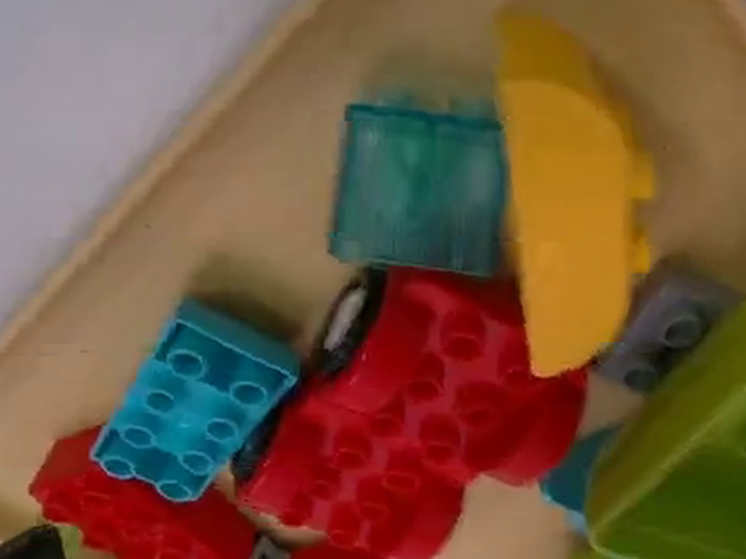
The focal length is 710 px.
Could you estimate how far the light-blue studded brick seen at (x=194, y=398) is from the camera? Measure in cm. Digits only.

17.9

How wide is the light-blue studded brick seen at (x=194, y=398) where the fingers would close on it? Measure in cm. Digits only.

3.2

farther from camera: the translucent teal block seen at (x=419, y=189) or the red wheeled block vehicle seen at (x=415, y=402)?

red wheeled block vehicle

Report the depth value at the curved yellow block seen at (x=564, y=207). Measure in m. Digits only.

0.125

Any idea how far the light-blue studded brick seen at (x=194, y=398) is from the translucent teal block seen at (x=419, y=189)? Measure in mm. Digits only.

84

